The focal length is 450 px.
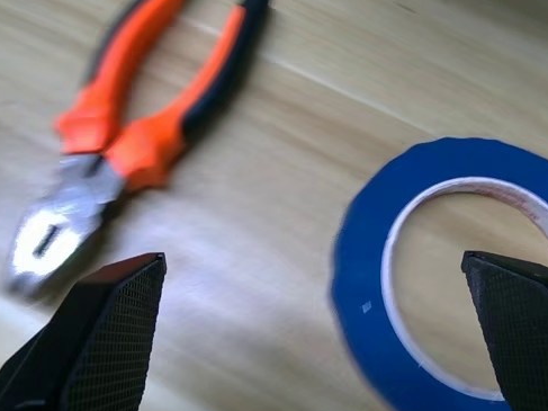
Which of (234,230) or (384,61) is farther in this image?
(384,61)

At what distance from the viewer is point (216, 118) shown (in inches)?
7.51

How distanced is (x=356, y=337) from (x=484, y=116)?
0.118m

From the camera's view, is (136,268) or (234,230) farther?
(234,230)

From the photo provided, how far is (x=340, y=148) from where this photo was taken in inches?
7.55

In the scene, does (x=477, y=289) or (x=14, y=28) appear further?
(x=14, y=28)

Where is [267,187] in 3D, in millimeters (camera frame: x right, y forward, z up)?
(-3, 182, 7)

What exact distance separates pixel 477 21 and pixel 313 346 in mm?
181

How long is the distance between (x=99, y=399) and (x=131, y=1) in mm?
179

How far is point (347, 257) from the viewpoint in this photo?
0.563 ft

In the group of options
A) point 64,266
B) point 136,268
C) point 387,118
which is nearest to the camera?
point 136,268

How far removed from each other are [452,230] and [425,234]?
0.039ft

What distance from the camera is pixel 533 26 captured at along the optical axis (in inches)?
8.99

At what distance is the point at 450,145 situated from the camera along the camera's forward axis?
0.194 m

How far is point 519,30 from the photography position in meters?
0.226

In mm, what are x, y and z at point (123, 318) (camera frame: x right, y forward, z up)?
(-26, 74, -19)

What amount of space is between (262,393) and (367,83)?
0.140 metres

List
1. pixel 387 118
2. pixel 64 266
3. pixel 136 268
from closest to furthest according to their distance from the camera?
pixel 136 268
pixel 64 266
pixel 387 118

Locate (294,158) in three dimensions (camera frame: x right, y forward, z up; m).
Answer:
(0.008, 0.188, 0.020)

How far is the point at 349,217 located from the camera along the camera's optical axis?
0.585 feet

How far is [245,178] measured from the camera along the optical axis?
18.3 centimetres

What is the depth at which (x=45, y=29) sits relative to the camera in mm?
201
